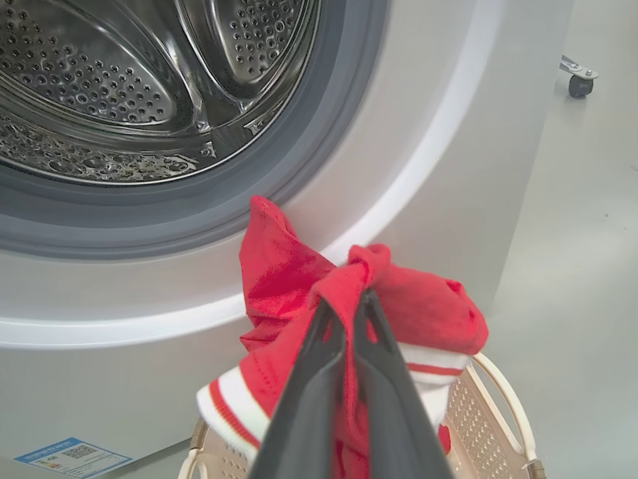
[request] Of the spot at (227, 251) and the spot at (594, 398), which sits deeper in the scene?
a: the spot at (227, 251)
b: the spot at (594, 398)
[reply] b: the spot at (594, 398)
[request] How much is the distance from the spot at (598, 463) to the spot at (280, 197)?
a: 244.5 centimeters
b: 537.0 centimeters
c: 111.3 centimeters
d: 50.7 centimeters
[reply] d: 50.7 centimeters
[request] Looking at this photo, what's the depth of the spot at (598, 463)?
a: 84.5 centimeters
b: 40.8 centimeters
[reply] b: 40.8 centimeters
